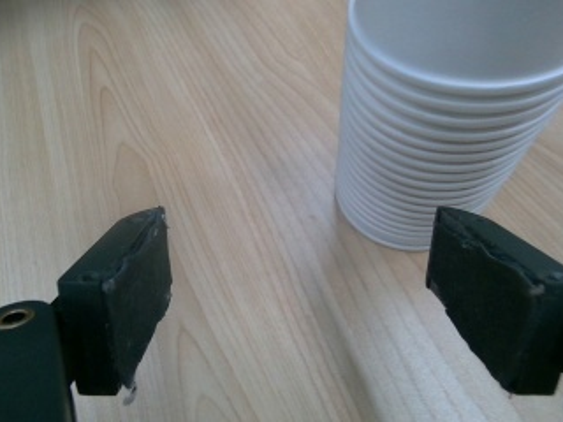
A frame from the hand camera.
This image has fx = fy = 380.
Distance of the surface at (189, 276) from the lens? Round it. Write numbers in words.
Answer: nineteen centimetres
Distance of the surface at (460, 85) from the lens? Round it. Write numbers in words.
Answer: ten centimetres
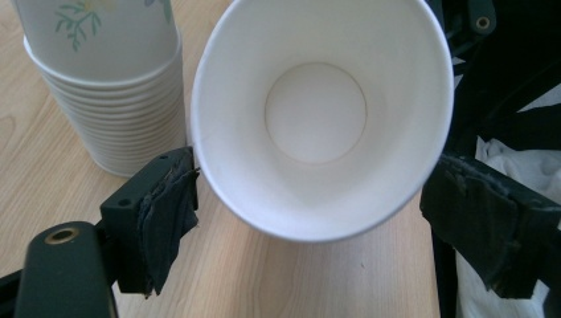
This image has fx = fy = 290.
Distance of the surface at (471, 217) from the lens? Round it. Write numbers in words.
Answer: eight centimetres
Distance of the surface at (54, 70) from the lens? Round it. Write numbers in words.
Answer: thirteen centimetres
